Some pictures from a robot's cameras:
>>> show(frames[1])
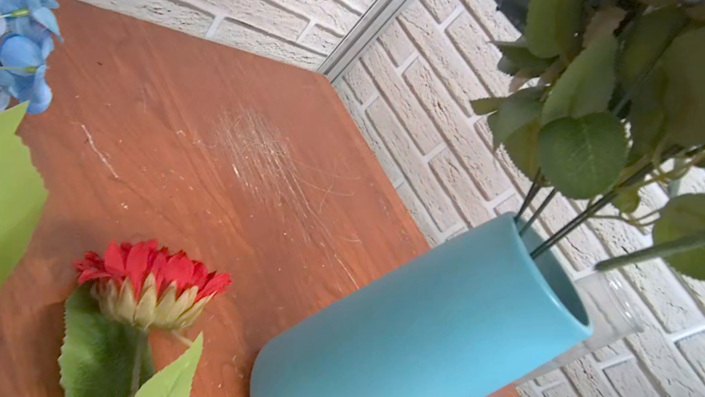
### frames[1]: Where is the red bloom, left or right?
left

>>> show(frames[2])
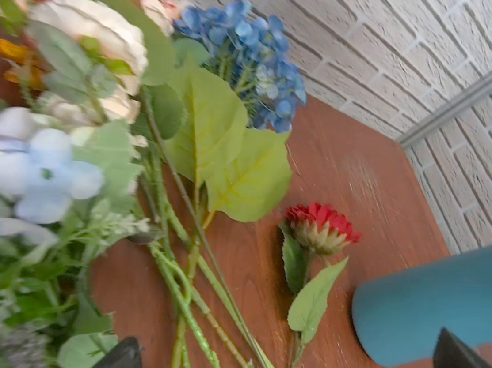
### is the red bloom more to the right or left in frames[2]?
right

